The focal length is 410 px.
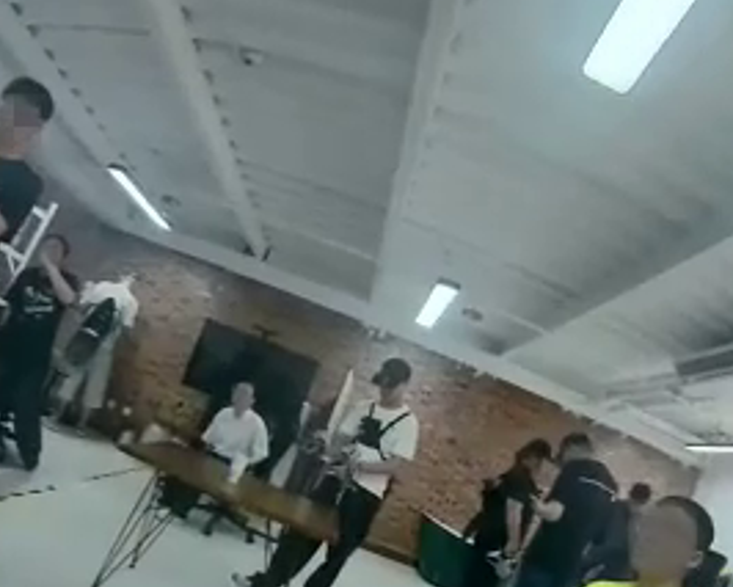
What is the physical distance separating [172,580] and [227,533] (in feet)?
3.803

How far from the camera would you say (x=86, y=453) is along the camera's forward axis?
10.648 ft

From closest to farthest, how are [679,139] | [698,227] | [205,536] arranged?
[679,139] → [698,227] → [205,536]

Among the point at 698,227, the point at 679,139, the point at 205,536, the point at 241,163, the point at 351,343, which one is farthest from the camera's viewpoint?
the point at 351,343

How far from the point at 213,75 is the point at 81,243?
3.693m

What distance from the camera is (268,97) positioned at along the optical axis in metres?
2.711

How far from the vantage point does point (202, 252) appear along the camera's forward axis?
16.671 ft

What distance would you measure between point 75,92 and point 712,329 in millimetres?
5666

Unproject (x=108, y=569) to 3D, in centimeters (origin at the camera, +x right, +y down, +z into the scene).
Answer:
(-135.0, 134.9, 160.6)

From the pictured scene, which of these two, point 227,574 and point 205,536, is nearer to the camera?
point 227,574

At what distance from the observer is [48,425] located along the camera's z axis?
11.322 ft

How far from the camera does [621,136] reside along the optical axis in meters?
1.906

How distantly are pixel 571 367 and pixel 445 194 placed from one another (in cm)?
290.3

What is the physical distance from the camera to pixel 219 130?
3.129m

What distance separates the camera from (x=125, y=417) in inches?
168.75

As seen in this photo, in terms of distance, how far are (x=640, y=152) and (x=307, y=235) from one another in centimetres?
306.8

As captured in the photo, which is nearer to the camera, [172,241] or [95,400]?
[95,400]

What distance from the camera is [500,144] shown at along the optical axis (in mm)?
2335

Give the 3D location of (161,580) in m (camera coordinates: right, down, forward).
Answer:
(-1.142, 1.508, 1.756)

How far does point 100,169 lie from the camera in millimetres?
4524

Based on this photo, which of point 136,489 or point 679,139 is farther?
point 136,489

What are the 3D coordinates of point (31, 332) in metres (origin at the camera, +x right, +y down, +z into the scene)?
(-2.198, 0.152, 2.306)

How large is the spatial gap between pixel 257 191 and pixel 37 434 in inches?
108.68
